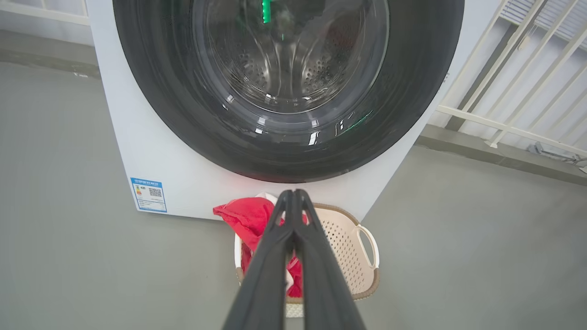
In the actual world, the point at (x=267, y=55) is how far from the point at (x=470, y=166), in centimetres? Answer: Going straight from the point at (x=267, y=55) to the point at (x=470, y=166) covers 143.0 centimetres.
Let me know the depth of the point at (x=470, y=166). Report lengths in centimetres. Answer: The point at (x=470, y=166) has a depth from the camera of 128.9 centimetres.
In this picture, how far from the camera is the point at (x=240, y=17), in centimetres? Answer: The point at (x=240, y=17) is at a depth of 34.9 centimetres.
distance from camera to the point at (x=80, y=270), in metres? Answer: Relative to the camera, the point at (x=80, y=270) sits at a depth of 0.421 metres.
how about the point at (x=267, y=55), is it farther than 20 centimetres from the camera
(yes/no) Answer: yes
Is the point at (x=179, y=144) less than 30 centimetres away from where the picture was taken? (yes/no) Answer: no
